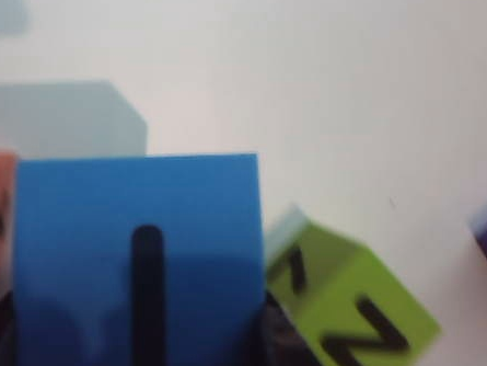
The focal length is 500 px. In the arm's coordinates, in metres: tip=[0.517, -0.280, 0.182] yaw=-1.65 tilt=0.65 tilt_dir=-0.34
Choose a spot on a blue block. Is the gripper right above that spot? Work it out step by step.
Blue block: at (88, 306)
Where the gripper would land: (139, 306)
Error right in the picture: about -0.009 m
Error up in the picture: about 0.000 m
Picture right, in the arm's axes = (cos(yaw), sin(yaw)) = (cos(-1.65), sin(-1.65)) = (-0.079, -0.997)
Picture up, in the arm's axes = (-sin(yaw), cos(yaw)) = (0.997, -0.079)
Move = error right * picture right + error up * picture up = -0.009 * (-0.079, -0.997) + 0.000 * (0.997, -0.079) = (0.001, 0.009) m
Target = tip + move = (0.517, -0.280) + (0.001, 0.009) = (0.518, -0.271) m
Length of the move = sqrt(0.001^2 + 0.009^2) = 0.009 m
Lined up (within 0.02 m)? 0.009 < 0.02, so yes
